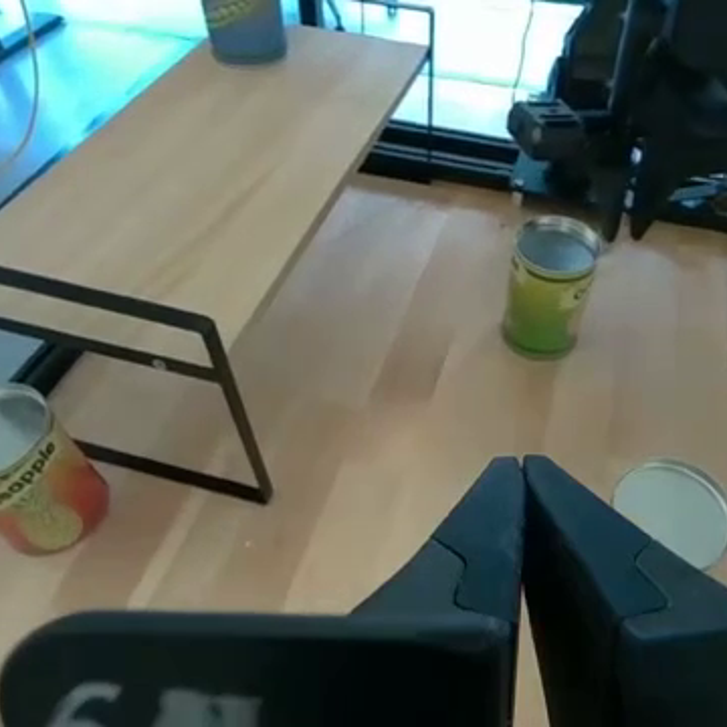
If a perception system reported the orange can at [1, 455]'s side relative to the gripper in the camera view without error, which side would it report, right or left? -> left
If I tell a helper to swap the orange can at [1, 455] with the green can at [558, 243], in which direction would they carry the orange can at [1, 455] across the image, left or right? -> right
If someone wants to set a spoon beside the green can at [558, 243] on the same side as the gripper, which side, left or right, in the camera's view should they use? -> left
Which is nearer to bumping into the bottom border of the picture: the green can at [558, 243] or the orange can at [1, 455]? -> the orange can
